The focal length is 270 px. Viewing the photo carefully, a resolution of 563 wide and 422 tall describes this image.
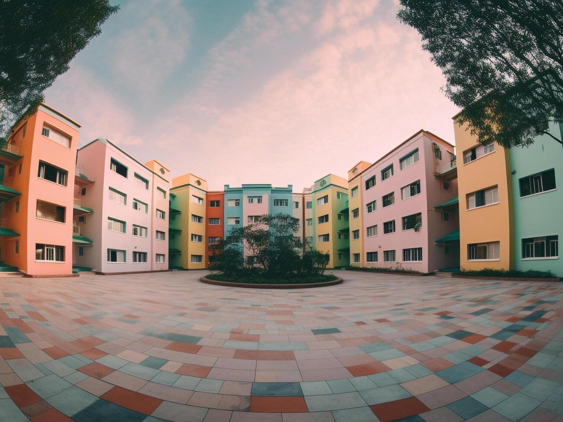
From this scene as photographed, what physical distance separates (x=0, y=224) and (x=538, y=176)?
35.4 meters

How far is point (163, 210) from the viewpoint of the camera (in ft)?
110

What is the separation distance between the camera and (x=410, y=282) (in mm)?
17166

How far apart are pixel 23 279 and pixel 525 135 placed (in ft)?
81.4

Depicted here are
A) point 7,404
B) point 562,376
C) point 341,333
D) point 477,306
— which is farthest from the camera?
point 477,306

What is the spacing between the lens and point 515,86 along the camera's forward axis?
748 cm

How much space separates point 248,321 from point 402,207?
2272 centimetres

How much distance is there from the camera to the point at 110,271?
23.8 m

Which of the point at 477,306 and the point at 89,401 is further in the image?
the point at 477,306

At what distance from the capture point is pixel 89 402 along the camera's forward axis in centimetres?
328

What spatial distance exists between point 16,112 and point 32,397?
9117mm

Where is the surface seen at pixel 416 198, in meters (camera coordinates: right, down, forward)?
(12.01, -1.11, 23.99)

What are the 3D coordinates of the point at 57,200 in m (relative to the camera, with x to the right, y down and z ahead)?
(-16.91, -0.78, 19.53)

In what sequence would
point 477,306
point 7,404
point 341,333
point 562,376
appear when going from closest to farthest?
1. point 7,404
2. point 562,376
3. point 341,333
4. point 477,306

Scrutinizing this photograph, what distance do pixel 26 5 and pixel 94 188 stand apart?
21731 millimetres

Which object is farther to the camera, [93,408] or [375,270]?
[375,270]

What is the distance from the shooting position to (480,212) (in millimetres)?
18467

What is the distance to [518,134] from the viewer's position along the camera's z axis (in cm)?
867

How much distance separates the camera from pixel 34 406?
3.15m

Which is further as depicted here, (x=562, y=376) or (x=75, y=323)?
(x=75, y=323)

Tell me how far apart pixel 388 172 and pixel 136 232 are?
91.2 ft

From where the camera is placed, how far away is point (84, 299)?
31.1ft

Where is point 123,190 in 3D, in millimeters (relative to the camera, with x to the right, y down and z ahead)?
(-16169, -2064, 26586)
